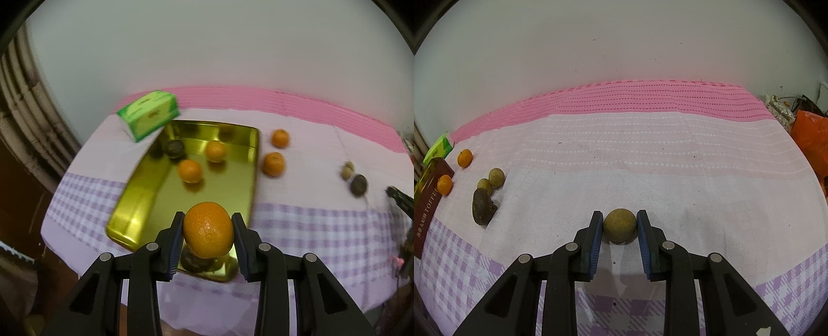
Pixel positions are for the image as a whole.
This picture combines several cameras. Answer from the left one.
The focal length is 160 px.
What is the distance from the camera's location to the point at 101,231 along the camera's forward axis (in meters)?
0.217

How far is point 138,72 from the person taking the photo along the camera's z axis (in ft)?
1.482

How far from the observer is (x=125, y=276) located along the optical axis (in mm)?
62

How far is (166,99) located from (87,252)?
35.8 centimetres

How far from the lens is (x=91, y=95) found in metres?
0.538

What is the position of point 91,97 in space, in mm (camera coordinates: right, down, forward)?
(-559, -373, 549)

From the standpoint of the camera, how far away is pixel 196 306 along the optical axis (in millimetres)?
150

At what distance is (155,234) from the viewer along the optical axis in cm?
21.3

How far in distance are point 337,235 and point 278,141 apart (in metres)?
0.201

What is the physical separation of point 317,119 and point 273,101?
0.445ft

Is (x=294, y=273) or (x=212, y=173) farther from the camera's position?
(x=212, y=173)

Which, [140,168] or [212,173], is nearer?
[140,168]

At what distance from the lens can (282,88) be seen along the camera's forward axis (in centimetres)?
41.8

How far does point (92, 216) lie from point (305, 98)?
25.34 inches

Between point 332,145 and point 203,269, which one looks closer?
point 203,269

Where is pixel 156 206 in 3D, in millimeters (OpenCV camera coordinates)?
(-81, 50, 239)

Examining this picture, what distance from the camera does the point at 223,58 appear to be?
0.383m
